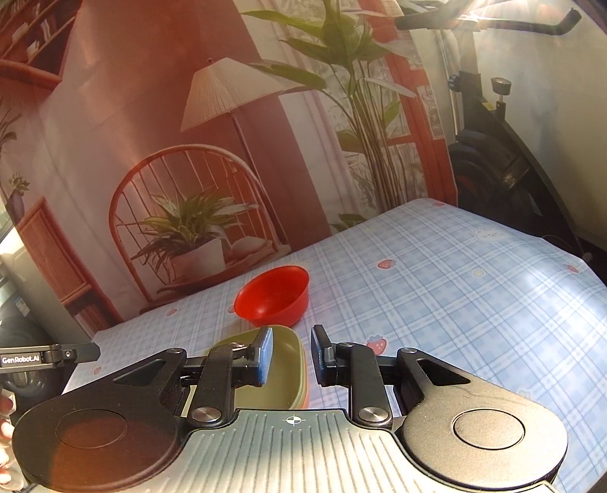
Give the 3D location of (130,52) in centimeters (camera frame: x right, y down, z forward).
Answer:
(-35.8, -47.6, 42.6)

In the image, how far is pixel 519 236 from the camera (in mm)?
348

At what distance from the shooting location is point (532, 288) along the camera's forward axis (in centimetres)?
25.5

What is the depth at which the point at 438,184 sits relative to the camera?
0.663 meters

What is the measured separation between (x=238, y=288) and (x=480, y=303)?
16.77 inches

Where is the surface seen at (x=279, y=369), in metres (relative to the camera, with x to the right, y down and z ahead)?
(-0.013, 0.120, 0.311)

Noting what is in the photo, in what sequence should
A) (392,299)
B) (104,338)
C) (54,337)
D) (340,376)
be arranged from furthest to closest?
(54,337) > (104,338) > (392,299) > (340,376)

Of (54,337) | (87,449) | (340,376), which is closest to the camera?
(87,449)

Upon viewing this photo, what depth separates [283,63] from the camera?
50.1cm

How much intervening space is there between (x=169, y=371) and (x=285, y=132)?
1.967 feet

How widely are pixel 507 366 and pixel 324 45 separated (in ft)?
2.181

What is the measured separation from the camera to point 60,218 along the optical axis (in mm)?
568

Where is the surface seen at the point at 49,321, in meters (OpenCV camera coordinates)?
(-1.302, 0.305, 1.102)

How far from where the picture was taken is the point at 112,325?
2.396ft

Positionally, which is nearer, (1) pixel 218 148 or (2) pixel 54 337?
(1) pixel 218 148

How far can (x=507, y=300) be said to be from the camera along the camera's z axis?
26.5 centimetres

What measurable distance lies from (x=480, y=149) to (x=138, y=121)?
86.3cm

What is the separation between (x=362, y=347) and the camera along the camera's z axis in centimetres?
9.6

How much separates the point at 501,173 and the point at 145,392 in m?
0.811

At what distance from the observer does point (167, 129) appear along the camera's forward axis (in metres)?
0.532

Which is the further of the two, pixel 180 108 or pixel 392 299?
pixel 180 108

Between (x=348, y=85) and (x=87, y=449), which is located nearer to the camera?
(x=87, y=449)

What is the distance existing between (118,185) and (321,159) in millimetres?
483
